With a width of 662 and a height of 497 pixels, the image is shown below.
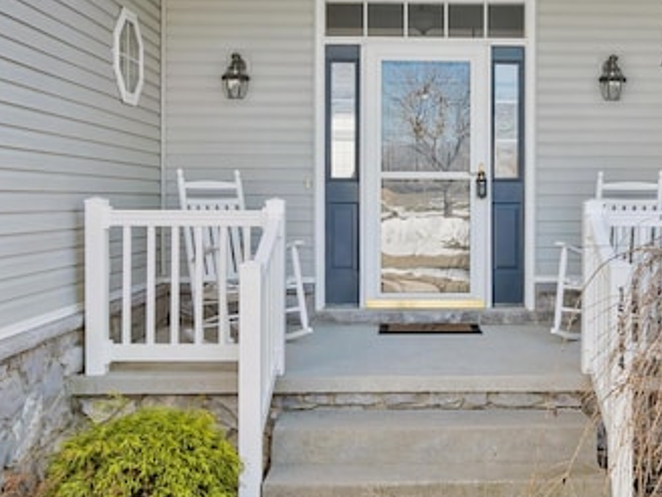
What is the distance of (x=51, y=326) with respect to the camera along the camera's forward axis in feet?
12.0

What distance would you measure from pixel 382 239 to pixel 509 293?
3.23ft

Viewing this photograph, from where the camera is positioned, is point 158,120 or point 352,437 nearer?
point 352,437

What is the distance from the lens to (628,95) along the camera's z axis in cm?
520

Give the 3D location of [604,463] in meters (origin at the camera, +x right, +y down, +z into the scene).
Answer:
(1.22, 0.95, 3.41)

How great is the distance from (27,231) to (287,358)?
1.47 m

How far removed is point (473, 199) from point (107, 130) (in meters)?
2.45

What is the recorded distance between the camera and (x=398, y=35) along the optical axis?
17.7ft

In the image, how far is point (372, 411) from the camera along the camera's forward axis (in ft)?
12.4

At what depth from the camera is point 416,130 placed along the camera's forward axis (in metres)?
5.44

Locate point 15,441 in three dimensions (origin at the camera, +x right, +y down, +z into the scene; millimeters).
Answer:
(-1238, 756, 3365)

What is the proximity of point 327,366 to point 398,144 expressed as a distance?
6.57ft

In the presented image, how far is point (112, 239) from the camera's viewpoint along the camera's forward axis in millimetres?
4512

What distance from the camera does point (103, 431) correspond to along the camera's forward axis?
3.14m

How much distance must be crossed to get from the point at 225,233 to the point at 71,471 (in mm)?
1198

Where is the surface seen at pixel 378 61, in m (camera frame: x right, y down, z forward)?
(0.34, -1.32, 5.41)

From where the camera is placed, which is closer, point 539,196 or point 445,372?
point 445,372

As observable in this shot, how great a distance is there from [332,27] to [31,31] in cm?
238

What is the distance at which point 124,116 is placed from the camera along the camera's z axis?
476 cm

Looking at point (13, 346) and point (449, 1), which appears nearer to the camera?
point (13, 346)

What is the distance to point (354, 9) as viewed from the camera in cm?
542
